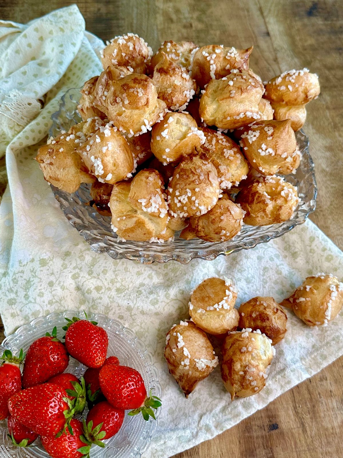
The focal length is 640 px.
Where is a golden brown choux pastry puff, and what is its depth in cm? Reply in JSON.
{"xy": [141, 208], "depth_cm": 48.1}
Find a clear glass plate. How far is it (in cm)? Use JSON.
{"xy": [179, 246], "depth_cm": 52.6}
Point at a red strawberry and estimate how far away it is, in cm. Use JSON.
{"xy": [42, 408], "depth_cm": 45.9}
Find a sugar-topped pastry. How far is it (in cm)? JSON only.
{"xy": [189, 355], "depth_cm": 50.4}
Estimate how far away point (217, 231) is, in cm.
49.6
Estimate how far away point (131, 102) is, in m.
0.468
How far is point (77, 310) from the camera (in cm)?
55.0
